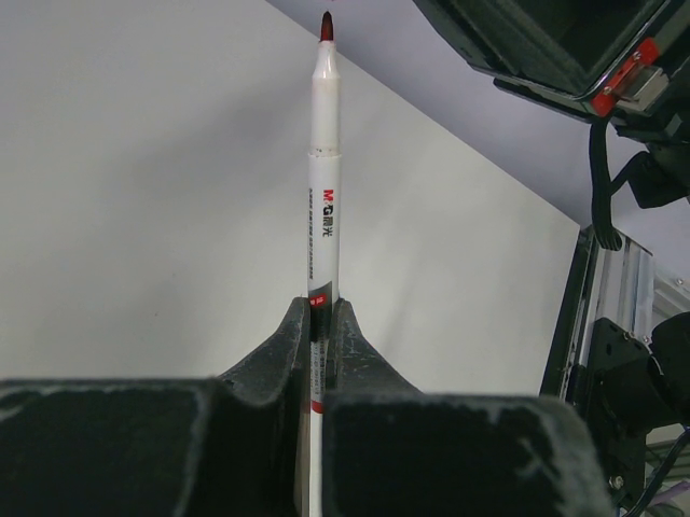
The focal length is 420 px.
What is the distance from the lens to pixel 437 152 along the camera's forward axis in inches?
22.39

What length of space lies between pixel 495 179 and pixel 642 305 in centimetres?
24.9

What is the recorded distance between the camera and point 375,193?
48.2 cm

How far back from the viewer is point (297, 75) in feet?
1.805

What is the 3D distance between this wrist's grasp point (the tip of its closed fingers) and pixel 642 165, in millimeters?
164

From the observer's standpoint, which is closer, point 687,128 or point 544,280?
point 687,128

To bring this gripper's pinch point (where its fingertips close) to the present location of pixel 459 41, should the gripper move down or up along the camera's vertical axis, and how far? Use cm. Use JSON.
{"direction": "up", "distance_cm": 9.0}

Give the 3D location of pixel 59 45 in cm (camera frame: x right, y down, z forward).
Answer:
(-29.6, -22.5, 43.5)

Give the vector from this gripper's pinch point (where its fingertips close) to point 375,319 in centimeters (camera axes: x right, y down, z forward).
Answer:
(2.8, 3.5, 24.1)

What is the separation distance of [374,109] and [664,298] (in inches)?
18.91

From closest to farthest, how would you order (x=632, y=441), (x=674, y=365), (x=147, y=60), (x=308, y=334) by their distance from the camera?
(x=308, y=334) → (x=674, y=365) → (x=632, y=441) → (x=147, y=60)

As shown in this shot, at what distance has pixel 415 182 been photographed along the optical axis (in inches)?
20.41

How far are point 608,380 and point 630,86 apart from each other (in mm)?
401

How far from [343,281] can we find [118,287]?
0.190 meters

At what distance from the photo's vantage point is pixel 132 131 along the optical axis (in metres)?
0.407

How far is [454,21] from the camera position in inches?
4.73

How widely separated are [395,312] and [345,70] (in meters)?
0.379

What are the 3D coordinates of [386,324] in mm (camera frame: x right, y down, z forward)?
(40, 59, 392)

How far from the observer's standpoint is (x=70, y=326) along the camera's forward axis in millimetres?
297

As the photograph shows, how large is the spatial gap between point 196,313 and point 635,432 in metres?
0.420

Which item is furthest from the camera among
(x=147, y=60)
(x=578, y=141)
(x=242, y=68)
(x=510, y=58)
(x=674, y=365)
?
(x=578, y=141)

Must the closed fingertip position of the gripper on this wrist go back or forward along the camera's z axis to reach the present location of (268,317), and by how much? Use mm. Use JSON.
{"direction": "forward", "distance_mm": 205}

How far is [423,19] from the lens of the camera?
0.568 meters

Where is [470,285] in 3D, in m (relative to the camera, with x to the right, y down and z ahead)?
(0.138, 0.027, 0.457)

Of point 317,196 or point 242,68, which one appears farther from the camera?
point 242,68

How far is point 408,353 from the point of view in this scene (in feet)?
1.258

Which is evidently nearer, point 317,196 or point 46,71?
point 317,196
